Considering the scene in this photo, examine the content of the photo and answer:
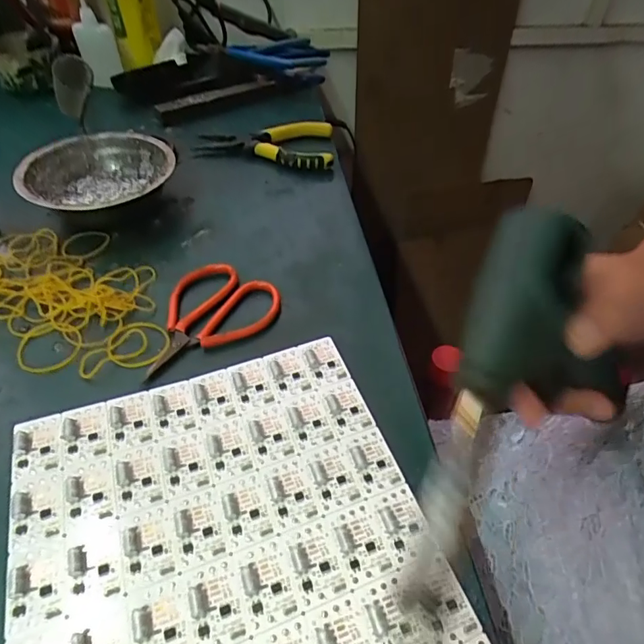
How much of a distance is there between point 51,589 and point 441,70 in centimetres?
67.1

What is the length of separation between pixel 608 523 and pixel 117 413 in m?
0.28

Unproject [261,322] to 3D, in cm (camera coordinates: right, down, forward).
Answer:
(-4.4, 0.1, 34.9)

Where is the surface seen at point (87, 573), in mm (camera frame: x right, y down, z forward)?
(-115, 124, 234)

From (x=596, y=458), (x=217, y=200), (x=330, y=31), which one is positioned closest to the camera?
(x=596, y=458)

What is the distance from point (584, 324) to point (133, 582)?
24.7 cm

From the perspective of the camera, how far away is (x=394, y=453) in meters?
0.28

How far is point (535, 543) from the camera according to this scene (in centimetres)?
25.9

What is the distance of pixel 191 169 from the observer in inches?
19.25

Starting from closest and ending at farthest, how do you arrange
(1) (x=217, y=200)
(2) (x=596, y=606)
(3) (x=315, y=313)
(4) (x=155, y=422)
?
(2) (x=596, y=606) → (4) (x=155, y=422) → (3) (x=315, y=313) → (1) (x=217, y=200)

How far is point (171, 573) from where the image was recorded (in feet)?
0.77

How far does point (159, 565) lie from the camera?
238 mm

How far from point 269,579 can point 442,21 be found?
20.24 inches

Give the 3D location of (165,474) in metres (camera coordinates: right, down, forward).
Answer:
(-0.089, 0.087, 0.272)

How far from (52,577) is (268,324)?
194 millimetres

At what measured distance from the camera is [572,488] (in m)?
0.26

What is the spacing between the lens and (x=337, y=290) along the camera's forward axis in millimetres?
382

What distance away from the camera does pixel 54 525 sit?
9.89 inches

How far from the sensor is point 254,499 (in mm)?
263

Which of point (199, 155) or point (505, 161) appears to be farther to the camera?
point (505, 161)

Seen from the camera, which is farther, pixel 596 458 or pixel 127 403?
pixel 127 403

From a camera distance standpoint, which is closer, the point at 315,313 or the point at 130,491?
the point at 130,491

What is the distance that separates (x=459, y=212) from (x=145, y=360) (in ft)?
2.25
